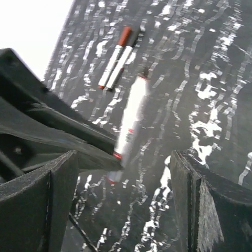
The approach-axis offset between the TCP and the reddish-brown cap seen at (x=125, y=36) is 37.1cm.
